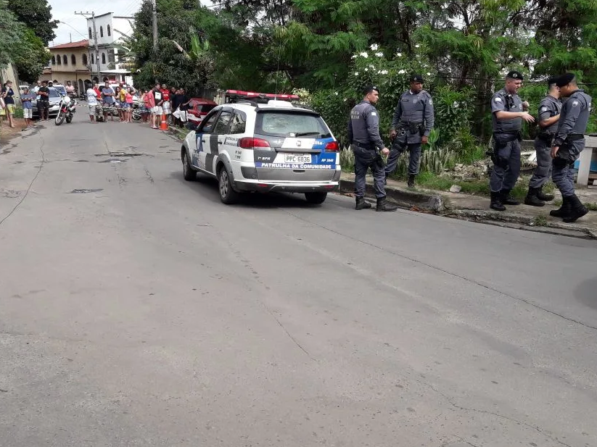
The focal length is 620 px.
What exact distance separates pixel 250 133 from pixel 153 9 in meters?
28.4

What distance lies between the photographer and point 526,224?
28.8 feet

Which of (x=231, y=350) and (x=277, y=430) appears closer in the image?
(x=277, y=430)

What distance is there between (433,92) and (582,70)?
4.73m

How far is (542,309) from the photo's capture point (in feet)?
16.8

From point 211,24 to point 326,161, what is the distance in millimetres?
15358

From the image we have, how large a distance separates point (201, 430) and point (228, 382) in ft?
1.82

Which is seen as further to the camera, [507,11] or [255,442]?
[507,11]

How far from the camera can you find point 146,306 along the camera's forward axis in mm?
5018

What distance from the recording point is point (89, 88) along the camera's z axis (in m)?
29.7

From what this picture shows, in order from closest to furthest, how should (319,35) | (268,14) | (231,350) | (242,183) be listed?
(231,350) → (242,183) → (319,35) → (268,14)

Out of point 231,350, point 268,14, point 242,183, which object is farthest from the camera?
point 268,14

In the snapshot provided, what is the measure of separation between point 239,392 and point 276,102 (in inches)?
301

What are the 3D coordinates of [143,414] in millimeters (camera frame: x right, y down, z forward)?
(-837, 1036, 3343)

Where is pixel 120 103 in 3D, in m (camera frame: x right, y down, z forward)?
(-9.17, -6.17, 32.33)

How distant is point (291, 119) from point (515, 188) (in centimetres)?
392

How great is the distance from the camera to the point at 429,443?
3123 millimetres

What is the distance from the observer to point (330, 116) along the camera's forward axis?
1499 centimetres

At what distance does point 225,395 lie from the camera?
11.7 feet

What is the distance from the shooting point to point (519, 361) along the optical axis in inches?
161

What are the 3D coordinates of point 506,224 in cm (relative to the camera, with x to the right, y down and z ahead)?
(298, 2, 893)

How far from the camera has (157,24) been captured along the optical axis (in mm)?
36839
